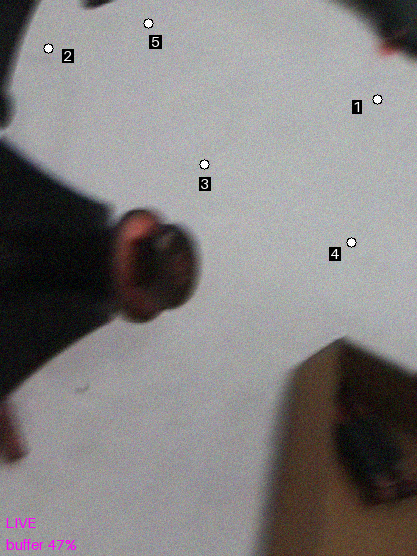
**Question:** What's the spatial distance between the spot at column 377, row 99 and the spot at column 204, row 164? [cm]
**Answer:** 24.7cm.

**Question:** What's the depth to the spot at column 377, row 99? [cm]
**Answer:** 60.1cm.

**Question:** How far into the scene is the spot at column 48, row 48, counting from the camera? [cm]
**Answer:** 43.8cm.

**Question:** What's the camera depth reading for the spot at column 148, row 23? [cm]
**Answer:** 50.0cm.

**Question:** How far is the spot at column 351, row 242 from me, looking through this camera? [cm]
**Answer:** 46.5cm.

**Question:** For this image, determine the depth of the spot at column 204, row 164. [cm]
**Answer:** 45.1cm.

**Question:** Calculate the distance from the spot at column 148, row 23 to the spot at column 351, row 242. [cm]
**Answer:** 24.2cm.

